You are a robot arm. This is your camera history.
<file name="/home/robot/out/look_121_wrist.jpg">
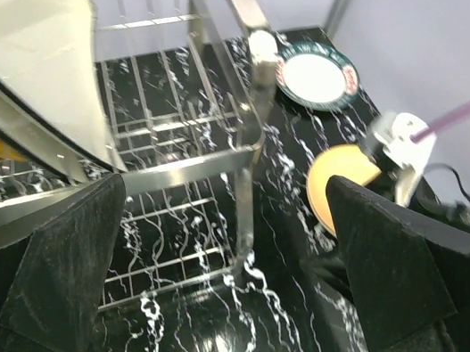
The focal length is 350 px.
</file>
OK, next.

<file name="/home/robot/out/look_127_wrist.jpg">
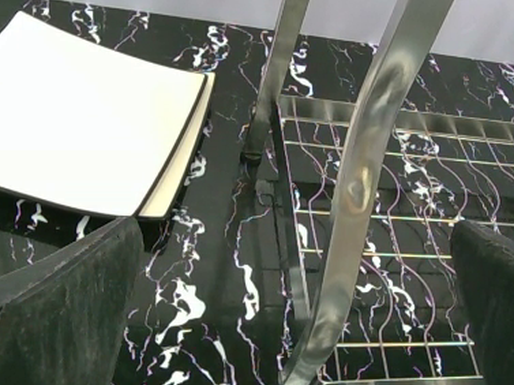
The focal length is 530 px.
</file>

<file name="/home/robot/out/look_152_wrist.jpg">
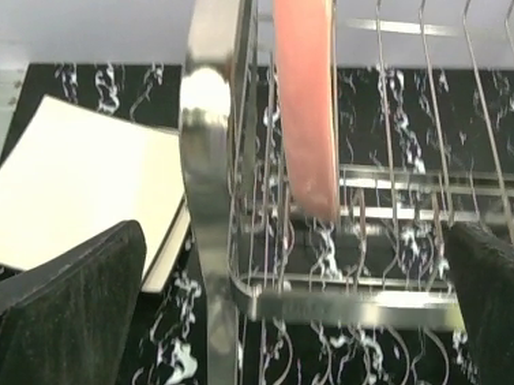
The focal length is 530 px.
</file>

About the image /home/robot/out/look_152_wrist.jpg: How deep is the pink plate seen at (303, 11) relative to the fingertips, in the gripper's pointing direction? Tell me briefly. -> The approach-axis offset between the TCP and the pink plate seen at (303, 11) is 0.040 m.
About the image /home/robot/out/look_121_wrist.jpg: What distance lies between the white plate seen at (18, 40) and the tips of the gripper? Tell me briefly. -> The distance separating the white plate seen at (18, 40) from the fingertips is 0.161 m.
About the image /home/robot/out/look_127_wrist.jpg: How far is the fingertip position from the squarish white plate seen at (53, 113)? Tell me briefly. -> The distance from the fingertips to the squarish white plate seen at (53, 113) is 0.425 m.
